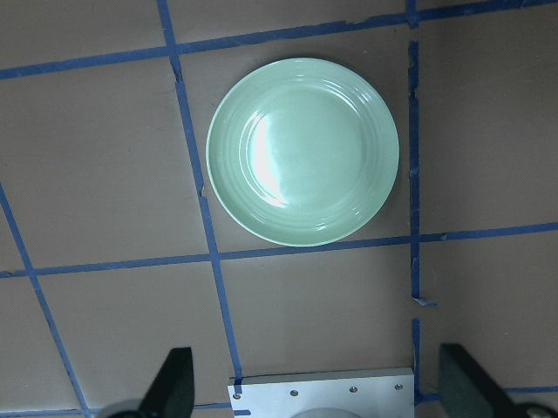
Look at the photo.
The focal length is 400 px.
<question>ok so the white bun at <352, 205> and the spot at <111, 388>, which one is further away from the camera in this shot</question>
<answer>White bun not visible</answer>
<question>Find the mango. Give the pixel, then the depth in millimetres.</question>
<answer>Not visible</answer>
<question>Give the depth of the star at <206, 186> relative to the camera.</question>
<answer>Not in this picture</answer>
